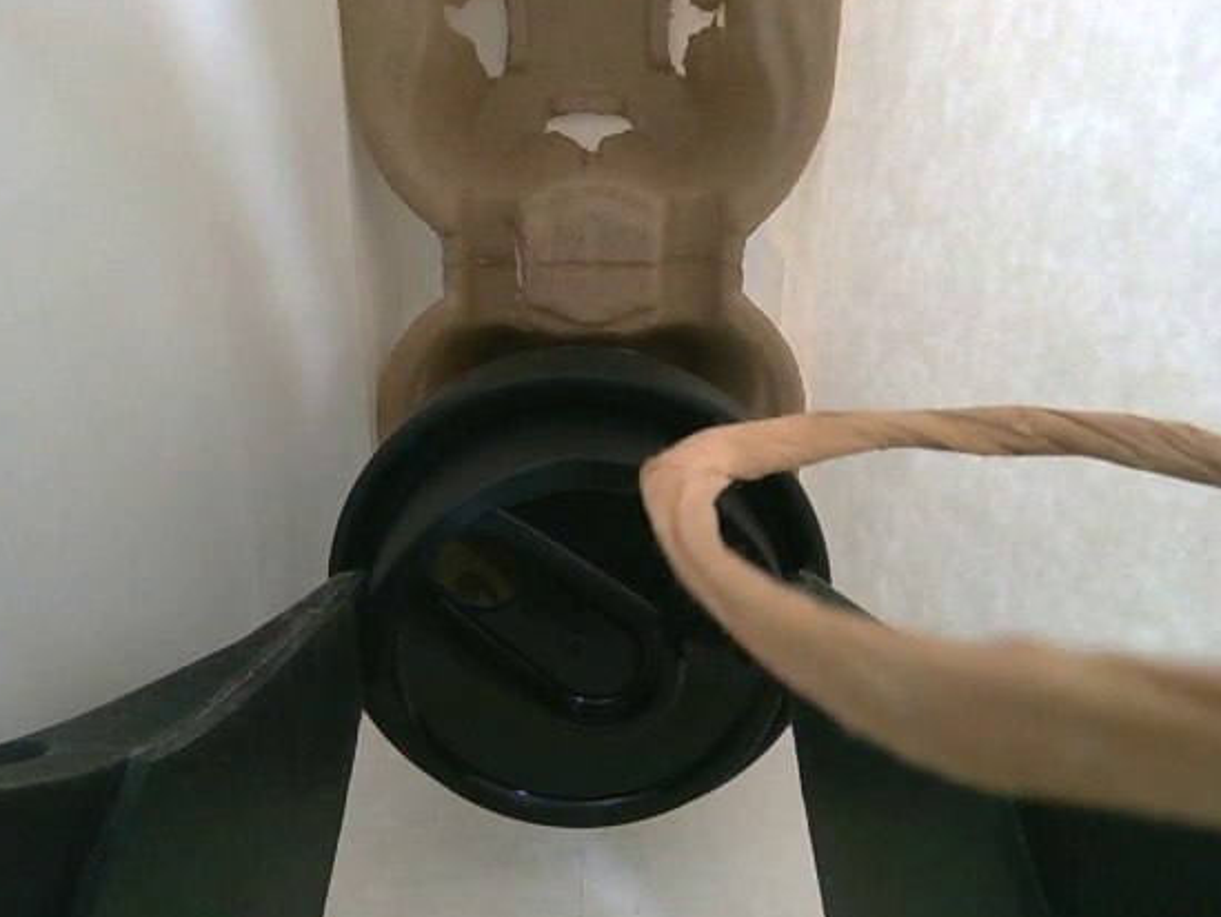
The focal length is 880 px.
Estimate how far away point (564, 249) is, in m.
0.162
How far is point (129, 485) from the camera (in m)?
0.210
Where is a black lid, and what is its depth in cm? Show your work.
Pixel: (545, 669)
Edge pixels: (517, 357), (586, 825)
Size in pixels = sqrt((586 - 517)**2 + (825 - 357)**2) = 473 px
True size ~ 8.2 cm
Distance from the camera = focal length * true size / size in pixels = 880 * 8.2 / 473 = 15.3 cm
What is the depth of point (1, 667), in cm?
19.9
